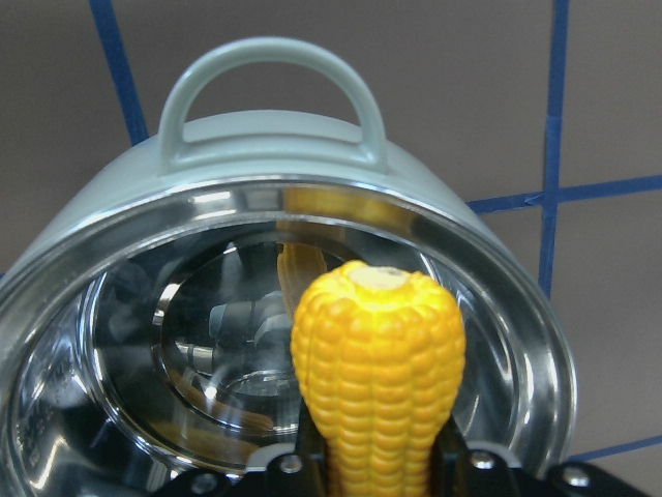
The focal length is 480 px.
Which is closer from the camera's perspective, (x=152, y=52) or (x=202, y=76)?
(x=202, y=76)

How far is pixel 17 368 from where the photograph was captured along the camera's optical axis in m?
0.163

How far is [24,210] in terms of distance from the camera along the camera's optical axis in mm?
263

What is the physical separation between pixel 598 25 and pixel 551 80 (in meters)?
0.038

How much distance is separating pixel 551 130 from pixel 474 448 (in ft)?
0.753

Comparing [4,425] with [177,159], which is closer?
[177,159]

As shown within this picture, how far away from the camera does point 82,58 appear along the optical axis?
0.784 feet

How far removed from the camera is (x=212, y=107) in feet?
0.842

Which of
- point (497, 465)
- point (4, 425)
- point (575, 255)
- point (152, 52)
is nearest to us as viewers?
point (497, 465)

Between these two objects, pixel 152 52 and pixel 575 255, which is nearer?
pixel 152 52

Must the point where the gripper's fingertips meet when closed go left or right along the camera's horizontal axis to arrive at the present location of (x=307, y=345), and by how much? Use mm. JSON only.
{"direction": "left", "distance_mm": 19}

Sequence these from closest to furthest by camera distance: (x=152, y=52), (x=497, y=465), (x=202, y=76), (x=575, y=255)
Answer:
(x=497, y=465) → (x=202, y=76) → (x=152, y=52) → (x=575, y=255)

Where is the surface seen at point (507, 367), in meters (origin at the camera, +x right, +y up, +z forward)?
(0.071, -0.050, 0.199)

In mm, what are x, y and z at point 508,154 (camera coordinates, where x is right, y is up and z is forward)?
(105, 56, 291)

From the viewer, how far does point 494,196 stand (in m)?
0.301

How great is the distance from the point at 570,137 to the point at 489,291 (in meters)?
0.170

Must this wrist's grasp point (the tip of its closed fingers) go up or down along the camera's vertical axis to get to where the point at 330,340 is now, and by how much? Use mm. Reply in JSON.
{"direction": "up", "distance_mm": 36}

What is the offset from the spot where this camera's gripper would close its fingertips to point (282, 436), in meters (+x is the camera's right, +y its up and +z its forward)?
(-0.044, -0.055, 0.127)

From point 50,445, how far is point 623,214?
0.352 m

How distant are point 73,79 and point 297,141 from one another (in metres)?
0.157

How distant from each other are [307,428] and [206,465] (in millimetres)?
180

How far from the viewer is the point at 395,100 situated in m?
0.270

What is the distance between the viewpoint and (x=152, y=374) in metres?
0.272

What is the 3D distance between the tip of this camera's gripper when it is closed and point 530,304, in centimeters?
7.0

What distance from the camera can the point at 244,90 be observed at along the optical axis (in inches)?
10.08

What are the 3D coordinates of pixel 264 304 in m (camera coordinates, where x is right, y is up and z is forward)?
(-0.039, -0.032, 0.264)

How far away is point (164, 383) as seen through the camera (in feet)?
0.907
